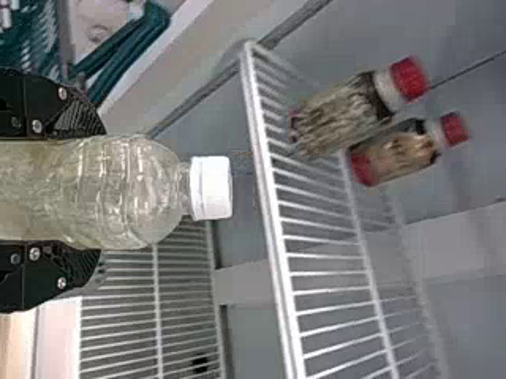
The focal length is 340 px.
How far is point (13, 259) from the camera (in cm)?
12.6
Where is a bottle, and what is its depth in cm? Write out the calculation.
Position in the image: (402, 150)
Edge pixels: (397, 124), (419, 170)
Size in the image = √((419 − 397)² + (170 − 124)²) = 51 px
True size ≈ 6.1 cm
Distance from the camera = focal length × true size ÷ size in the image = 340 × 6.1 ÷ 51 = 40.7 cm
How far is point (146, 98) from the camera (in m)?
0.484
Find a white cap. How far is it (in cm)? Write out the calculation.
Position in the image: (209, 168)
Edge pixels: (211, 157), (211, 218)
Size in the image = 218 − 157 = 61 px
True size ≈ 2.9 cm
Distance from the camera = focal length × true size ÷ size in the image = 340 × 2.9 ÷ 61 = 16.2 cm
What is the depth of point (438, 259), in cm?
49.5
